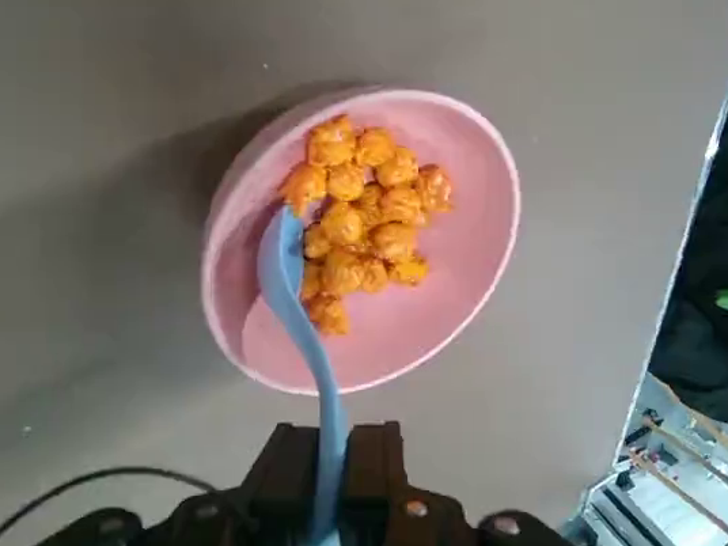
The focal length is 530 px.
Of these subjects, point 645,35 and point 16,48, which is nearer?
point 16,48

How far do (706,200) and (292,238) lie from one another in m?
0.778

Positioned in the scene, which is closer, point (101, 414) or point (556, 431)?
point (101, 414)

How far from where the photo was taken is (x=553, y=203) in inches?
12.94

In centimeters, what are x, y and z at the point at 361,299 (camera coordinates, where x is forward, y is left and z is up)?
(26.7, 0.1, -1.4)

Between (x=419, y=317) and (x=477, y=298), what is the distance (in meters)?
0.031

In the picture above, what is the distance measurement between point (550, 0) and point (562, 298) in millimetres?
216

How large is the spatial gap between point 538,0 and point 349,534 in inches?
9.47

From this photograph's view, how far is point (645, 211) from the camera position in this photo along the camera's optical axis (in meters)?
0.385

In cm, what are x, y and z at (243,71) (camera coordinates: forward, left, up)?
(20.0, 4.5, 7.6)

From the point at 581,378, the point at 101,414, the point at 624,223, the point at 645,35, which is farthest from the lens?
the point at 581,378

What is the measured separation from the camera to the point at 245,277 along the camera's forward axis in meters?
0.225

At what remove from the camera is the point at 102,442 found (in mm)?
261

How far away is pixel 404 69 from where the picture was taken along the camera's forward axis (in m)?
0.231

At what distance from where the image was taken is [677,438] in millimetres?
2786

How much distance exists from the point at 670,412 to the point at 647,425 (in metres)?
0.213

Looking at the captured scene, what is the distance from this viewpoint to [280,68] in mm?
206

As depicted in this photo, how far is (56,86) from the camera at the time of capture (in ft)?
0.572

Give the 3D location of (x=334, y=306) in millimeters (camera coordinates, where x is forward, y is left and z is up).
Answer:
(251, 14, -16)

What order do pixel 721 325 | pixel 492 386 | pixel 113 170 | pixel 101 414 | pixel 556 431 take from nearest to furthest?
pixel 113 170
pixel 101 414
pixel 492 386
pixel 556 431
pixel 721 325

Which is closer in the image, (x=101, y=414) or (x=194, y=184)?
(x=194, y=184)

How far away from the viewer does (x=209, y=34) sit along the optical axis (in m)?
0.188

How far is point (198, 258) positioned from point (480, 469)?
1.190 ft
